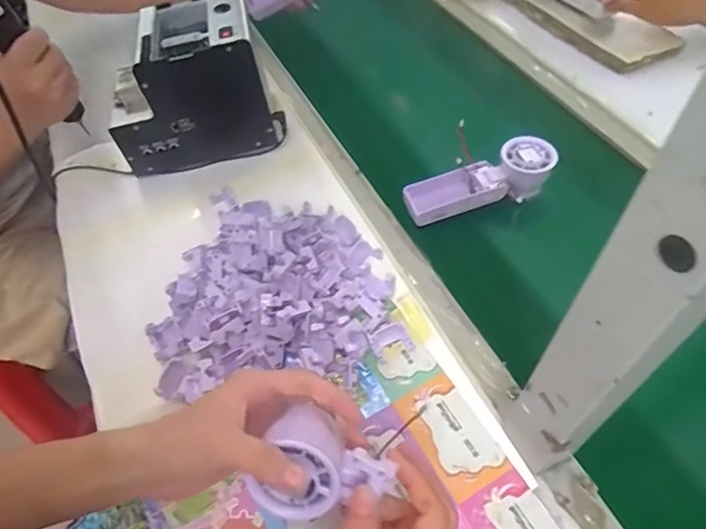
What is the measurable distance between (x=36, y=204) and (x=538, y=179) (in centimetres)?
73.2

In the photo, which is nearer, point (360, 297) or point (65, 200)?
point (360, 297)

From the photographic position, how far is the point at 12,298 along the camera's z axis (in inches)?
27.87

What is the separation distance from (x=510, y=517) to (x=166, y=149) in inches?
20.19

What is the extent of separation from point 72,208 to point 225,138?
211mm

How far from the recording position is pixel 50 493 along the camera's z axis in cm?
32.0

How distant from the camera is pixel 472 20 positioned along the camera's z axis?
2.715 feet

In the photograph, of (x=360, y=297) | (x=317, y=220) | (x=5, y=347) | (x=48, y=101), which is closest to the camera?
(x=360, y=297)

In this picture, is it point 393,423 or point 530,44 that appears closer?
point 393,423

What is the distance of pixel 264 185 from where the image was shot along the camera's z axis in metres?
0.59

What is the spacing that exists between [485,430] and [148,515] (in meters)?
0.27

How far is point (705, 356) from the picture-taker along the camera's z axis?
505mm

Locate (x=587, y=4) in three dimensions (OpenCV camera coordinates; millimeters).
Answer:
(349, -390, 761)

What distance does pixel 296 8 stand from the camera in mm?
712

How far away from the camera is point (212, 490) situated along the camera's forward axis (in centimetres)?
39.7

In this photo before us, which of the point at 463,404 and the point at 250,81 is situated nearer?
the point at 463,404

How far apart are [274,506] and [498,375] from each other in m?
0.23

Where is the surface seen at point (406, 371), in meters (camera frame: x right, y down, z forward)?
(0.047, 0.093, 0.445)

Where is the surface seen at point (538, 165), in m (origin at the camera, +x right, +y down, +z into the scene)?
(0.198, -0.107, 0.548)

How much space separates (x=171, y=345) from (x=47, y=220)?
0.49 m

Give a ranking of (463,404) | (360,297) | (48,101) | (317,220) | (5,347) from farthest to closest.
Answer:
(5,347) → (48,101) → (317,220) → (360,297) → (463,404)

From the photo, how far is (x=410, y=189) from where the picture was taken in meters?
0.57

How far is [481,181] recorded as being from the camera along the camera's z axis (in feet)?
1.88
